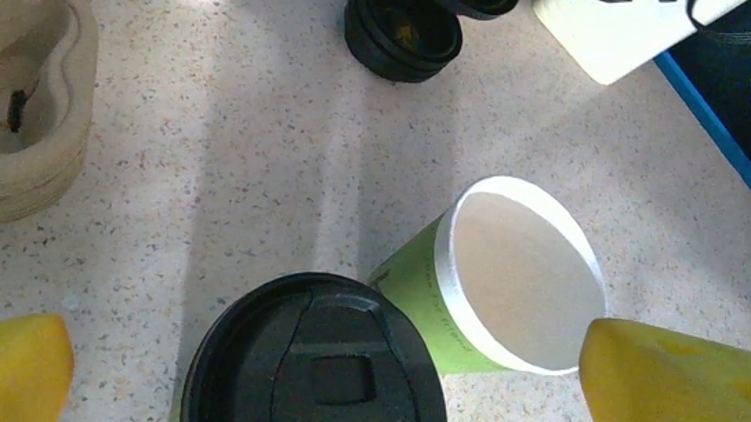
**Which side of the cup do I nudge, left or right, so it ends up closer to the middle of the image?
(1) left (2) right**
(2)

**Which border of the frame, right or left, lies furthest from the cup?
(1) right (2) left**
(2)

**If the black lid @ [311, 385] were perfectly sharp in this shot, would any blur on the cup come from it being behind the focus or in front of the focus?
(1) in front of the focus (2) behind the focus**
(2)

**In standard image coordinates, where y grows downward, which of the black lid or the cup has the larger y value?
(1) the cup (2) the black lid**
(2)

